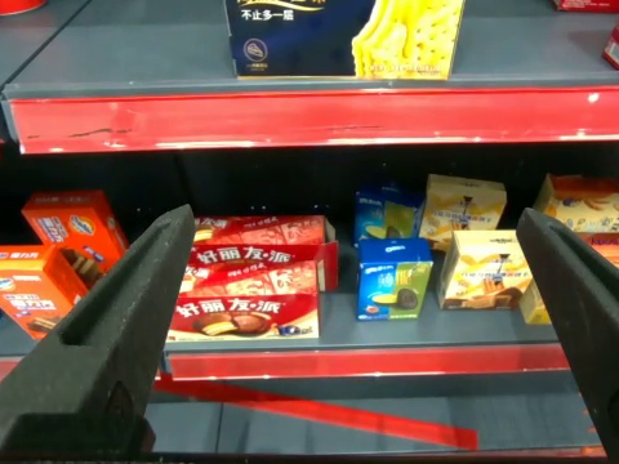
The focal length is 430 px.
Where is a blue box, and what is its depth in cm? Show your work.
Position in the image: (396, 258)
Edge pixels: (360, 279), (428, 279)
Apparent size = 428 - 360 = 68 px
Physical size ≈ 9.7 cm
Depth = focal length · physical size / apparent size = 430 · 9.7 / 68 = 61.3 cm
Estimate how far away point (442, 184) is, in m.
0.63
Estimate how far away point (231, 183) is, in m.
0.74
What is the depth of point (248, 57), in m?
0.31
